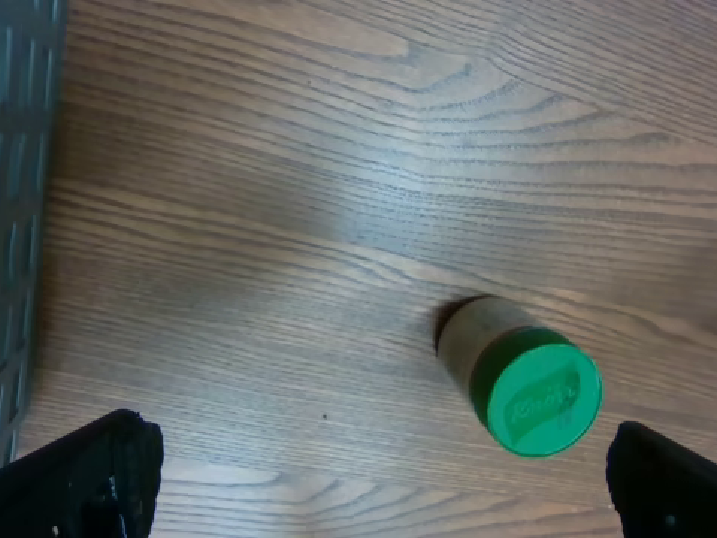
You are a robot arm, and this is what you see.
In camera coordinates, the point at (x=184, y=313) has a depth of 294 mm.
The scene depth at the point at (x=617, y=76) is 299 mm.
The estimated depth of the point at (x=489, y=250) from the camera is 313 mm.
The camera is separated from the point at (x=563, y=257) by 322 mm.
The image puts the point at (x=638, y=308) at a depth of 340 mm.
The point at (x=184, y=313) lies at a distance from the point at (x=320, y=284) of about 82 mm.
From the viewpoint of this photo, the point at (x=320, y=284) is 302 mm away.
